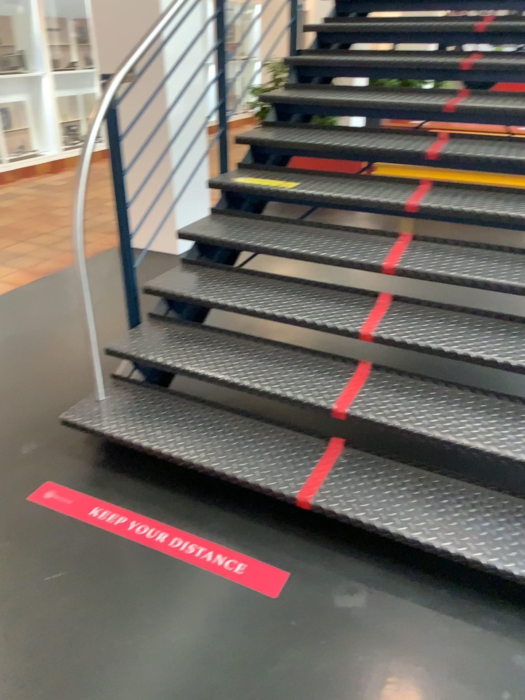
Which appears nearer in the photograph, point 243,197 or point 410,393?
point 410,393

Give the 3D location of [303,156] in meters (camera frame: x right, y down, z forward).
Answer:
(0.22, -0.96, 3.00)

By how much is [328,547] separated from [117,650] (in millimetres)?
708

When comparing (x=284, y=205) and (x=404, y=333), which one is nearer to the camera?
(x=404, y=333)

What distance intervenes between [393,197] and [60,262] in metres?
2.78

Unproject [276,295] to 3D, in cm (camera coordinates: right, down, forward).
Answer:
(6, -20, 248)

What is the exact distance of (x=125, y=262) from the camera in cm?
242

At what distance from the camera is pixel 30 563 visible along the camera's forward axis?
1.84 meters

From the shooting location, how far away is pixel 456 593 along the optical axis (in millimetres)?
1728

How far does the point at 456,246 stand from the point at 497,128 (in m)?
0.74

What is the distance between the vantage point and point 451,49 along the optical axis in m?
3.21

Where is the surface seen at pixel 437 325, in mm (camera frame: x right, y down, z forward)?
(685, -66, 2256)

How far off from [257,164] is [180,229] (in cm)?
65

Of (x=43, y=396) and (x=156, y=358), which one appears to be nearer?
(x=156, y=358)

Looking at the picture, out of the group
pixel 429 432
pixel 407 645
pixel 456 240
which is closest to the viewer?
pixel 407 645

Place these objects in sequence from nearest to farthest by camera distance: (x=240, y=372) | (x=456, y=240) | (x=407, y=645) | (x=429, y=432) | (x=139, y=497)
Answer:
(x=407, y=645) < (x=429, y=432) < (x=139, y=497) < (x=240, y=372) < (x=456, y=240)

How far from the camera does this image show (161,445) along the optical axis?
6.99ft

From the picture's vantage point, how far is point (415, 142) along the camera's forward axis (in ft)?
9.39

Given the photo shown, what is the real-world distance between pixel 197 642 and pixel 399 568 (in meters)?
0.66

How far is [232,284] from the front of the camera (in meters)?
2.59

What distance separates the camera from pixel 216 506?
206 centimetres

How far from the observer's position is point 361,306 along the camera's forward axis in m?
2.44

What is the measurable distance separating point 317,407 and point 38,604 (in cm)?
117
